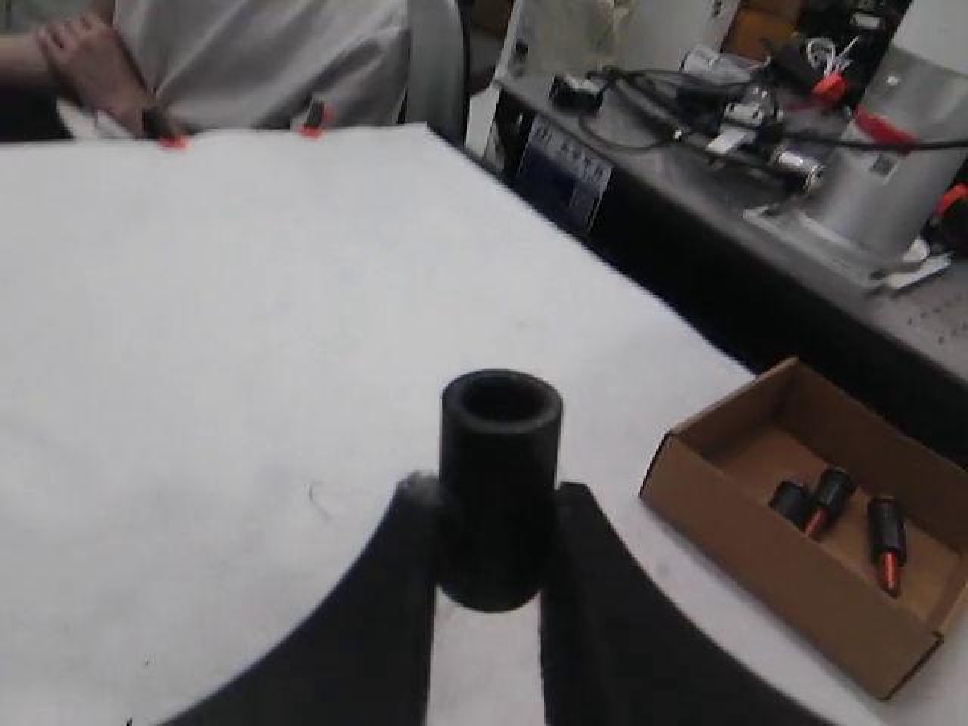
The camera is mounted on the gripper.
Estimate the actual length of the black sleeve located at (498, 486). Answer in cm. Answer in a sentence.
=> I make the black sleeve located at (498, 486) about 3.7 cm.
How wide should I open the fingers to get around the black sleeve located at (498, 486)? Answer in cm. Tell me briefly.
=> Maybe 1.7 cm.
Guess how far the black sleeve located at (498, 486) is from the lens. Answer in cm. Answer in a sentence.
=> It's about 10.4 cm away.
